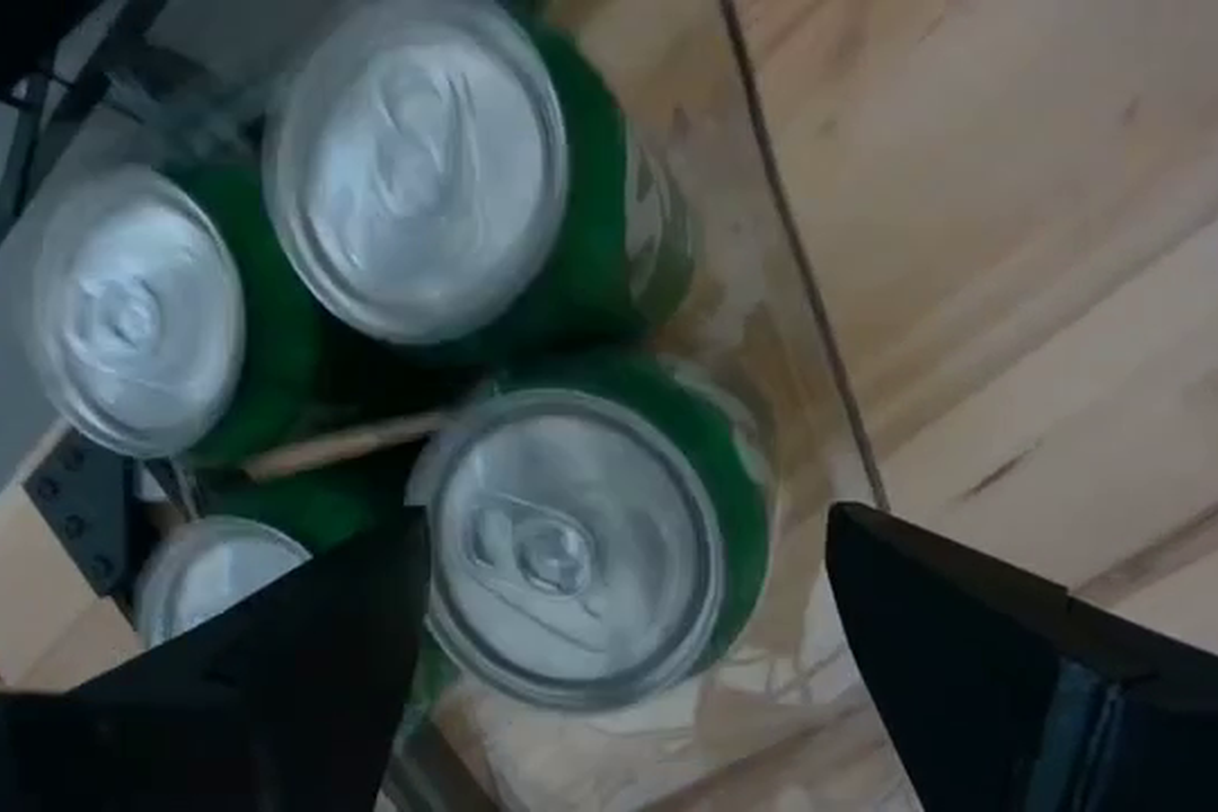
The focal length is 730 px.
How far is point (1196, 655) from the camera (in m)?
0.06
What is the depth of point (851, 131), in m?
0.21
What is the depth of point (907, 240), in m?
0.21
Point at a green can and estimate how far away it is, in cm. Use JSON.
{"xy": [199, 364], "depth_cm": 13.1}
